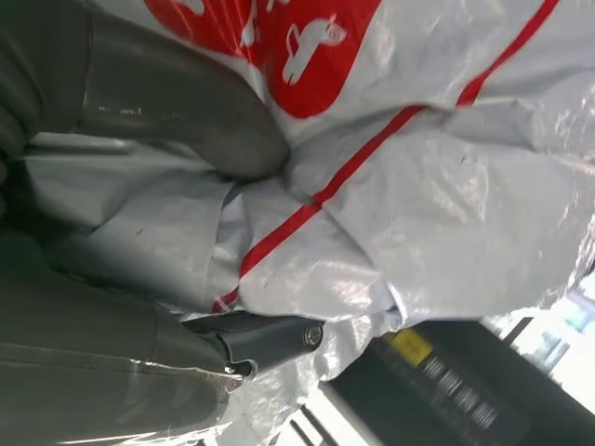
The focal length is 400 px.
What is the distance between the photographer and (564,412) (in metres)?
0.311

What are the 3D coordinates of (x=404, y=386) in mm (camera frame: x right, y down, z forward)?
(86, 132, 321)

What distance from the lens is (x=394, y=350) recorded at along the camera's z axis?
13.47 inches

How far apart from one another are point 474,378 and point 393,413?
0.075 metres

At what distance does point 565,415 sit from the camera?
309mm

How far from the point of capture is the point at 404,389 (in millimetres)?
320

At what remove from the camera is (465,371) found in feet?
1.085

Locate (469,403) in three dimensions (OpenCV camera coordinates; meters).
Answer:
(0.134, 0.141, 0.313)

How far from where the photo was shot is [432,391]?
320 mm

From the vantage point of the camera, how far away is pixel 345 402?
31.3 cm

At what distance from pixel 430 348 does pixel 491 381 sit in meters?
0.051

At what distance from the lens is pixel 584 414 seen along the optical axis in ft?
1.018

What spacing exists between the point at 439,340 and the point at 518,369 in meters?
0.065

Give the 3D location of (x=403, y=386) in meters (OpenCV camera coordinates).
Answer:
(0.086, 0.131, 0.322)

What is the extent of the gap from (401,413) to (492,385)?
80 millimetres

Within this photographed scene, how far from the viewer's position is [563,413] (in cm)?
31.0
